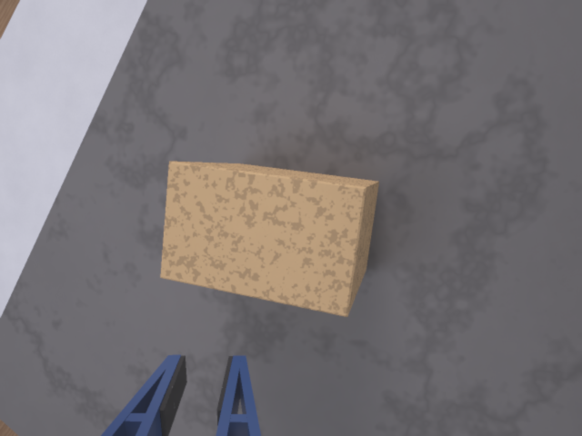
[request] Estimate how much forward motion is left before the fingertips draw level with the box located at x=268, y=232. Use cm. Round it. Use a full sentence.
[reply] The box located at x=268, y=232 lies ahead of the gripper tips, along the gripper axis, by 8 cm.
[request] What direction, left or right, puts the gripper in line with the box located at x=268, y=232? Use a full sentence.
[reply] To reach the box located at x=268, y=232, the hand has to go right.
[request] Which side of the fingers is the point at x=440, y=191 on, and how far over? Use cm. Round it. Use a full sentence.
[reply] Seen from the wrist camera, the point at x=440, y=191 is offset from the fingertips by 11 cm to the right.
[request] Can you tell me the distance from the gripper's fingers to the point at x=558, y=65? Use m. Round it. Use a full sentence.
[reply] From the fingertips, the distance to the point at x=558, y=65 comes to 0.23 m.
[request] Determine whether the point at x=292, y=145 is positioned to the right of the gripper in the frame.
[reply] yes
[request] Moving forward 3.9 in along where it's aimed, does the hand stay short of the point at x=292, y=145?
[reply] yes
